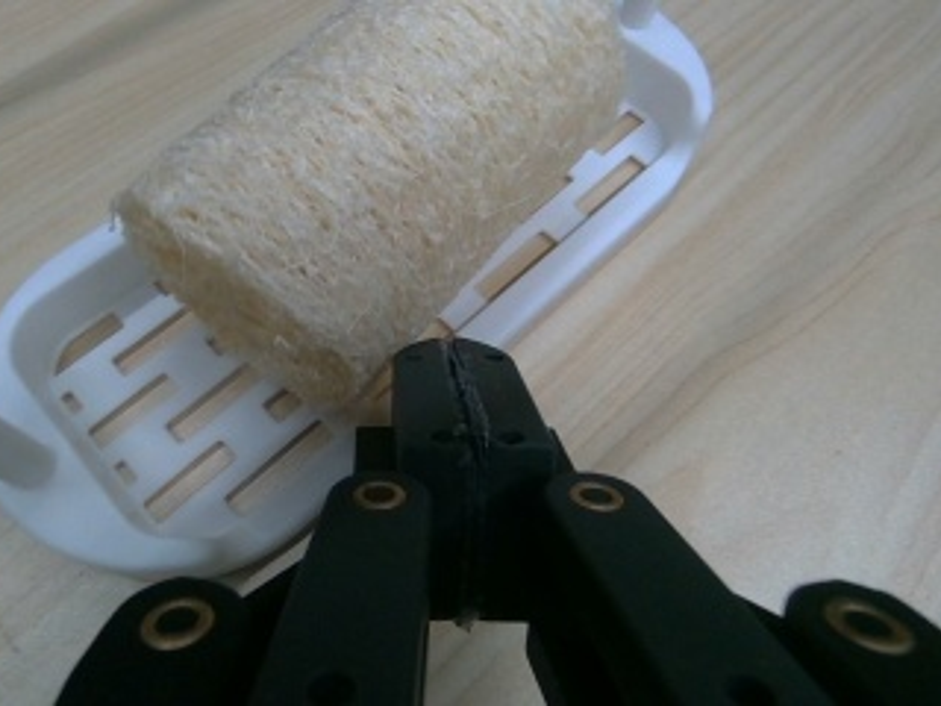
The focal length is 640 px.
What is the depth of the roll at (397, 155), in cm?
10.2
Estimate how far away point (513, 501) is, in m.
0.075
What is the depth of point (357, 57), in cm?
9.6
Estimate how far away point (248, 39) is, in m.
0.163
